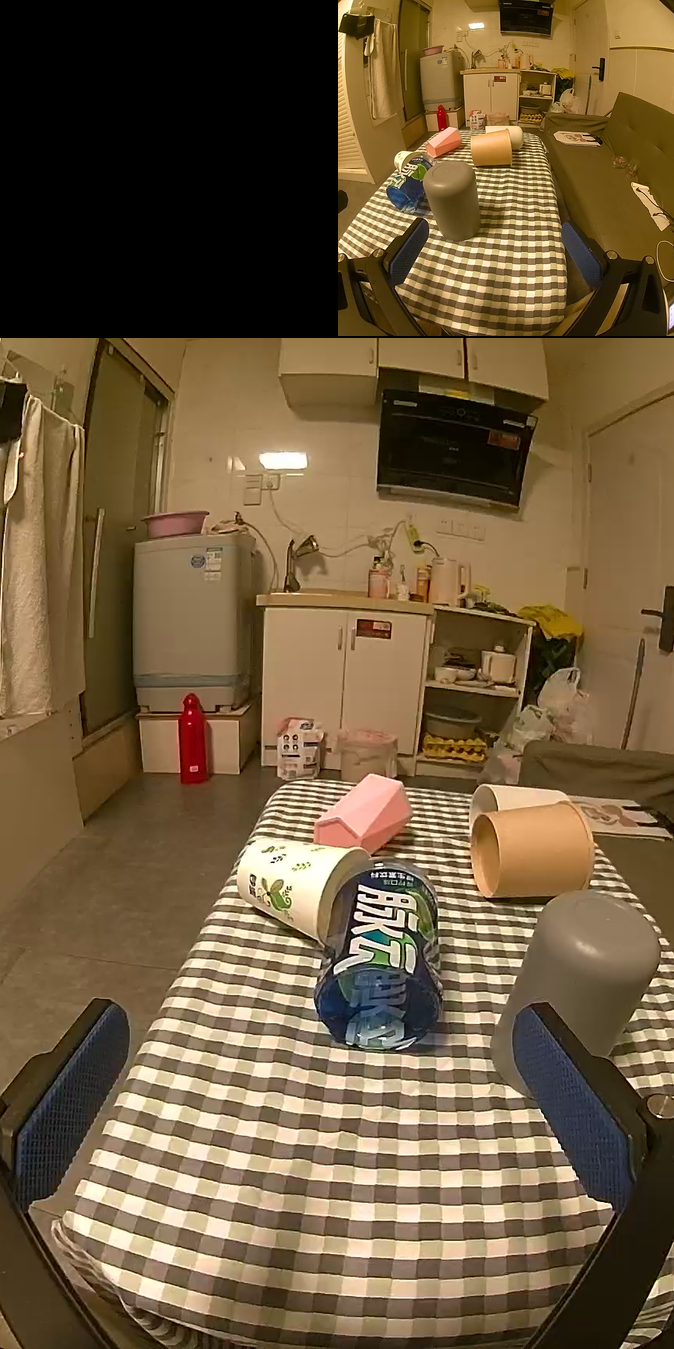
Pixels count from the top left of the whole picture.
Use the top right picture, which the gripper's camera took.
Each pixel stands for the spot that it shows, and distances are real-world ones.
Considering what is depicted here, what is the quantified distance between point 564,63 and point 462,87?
158.1 centimetres

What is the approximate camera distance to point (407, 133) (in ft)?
5.097

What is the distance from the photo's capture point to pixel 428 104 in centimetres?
183.6

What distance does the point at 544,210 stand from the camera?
26.9 centimetres

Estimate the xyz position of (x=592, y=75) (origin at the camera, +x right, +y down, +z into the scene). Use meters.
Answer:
(0.998, -1.052, 1.402)

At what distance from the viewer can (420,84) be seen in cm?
170.5

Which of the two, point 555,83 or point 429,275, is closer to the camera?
point 429,275

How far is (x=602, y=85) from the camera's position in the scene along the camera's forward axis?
1230mm

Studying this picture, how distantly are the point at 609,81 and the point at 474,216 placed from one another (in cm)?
162.8

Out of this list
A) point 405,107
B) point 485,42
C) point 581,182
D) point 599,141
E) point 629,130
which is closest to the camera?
point 581,182

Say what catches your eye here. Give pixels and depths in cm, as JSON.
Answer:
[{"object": "pink faceted cup", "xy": [444, 142], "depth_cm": 40.7}, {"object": "tan cup", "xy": [492, 151], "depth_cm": 34.3}, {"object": "grey sofa", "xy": [590, 185], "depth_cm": 65.6}, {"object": "white leaf-print paper cup", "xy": [403, 159], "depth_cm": 28.4}, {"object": "checkered table", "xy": [509, 259], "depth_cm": 19.1}, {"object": "blue plastic cup", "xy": [408, 185], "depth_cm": 22.4}]

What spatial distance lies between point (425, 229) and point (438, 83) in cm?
209.8

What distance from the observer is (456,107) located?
6.326 ft

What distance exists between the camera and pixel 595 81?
1.371 m

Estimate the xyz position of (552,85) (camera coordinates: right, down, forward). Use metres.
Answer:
(0.649, -1.126, 1.922)

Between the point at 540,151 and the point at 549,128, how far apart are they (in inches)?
31.50

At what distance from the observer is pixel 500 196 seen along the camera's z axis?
11.77 inches

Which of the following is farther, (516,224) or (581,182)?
(581,182)
